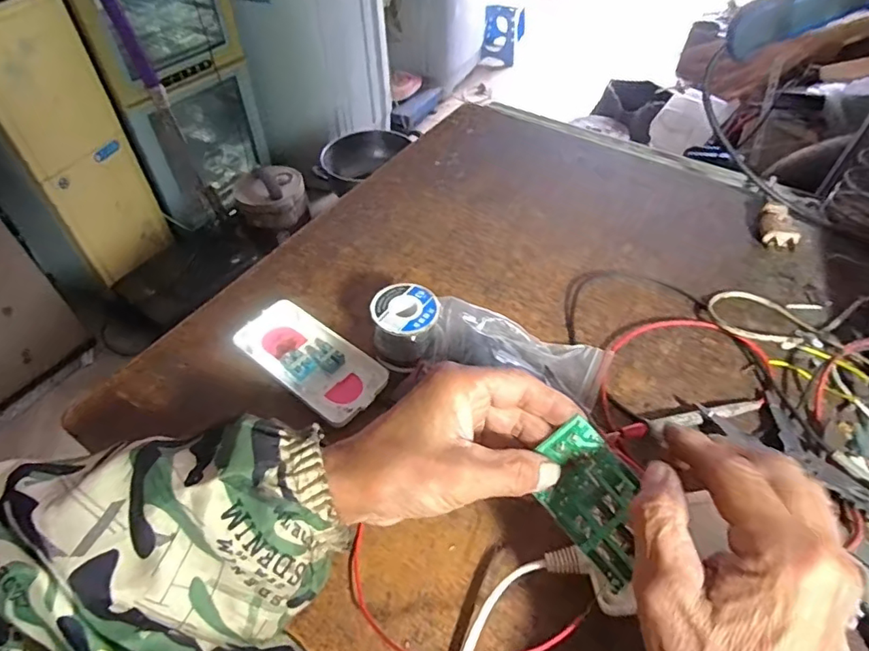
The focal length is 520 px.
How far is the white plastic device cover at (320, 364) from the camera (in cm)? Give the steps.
Edge pixels: (259, 313), (369, 405)
Actual size ~ 11.5 cm
Size in the image = sqrt((369 - 259)**2 + (405 - 313)**2) = 143 px
Depth = focal length * actual size / size in the image = 520 * 11.5 / 143 = 41.8 cm
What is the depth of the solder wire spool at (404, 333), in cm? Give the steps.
Edge pixels: (404, 282), (404, 372)
Actual size ~ 7.1 cm
Size in the image = 372 - 282 = 90 px
Depth = focal length * actual size / size in the image = 520 * 7.1 / 90 = 41.0 cm
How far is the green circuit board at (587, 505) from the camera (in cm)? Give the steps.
Edge pixels: (534, 448), (632, 569)
Actual size ~ 8.8 cm
Size in the image = sqrt((632 - 534)**2 + (569 - 448)**2) = 156 px
Depth = focal length * actual size / size in the image = 520 * 8.8 / 156 = 29.3 cm
